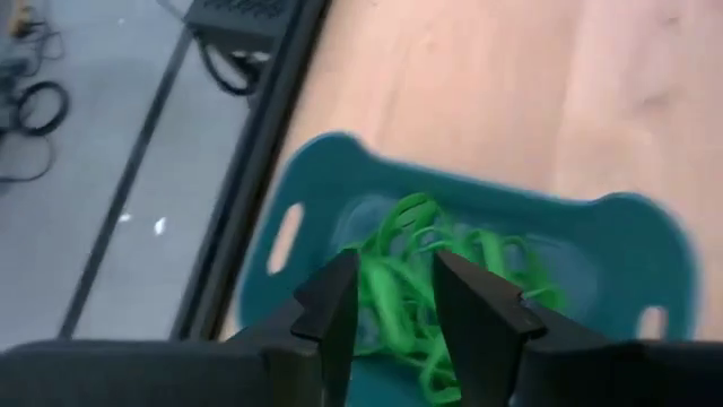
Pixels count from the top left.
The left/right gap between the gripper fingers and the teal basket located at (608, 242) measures 4 inches to the right.
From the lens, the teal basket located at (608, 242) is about 6 inches away.
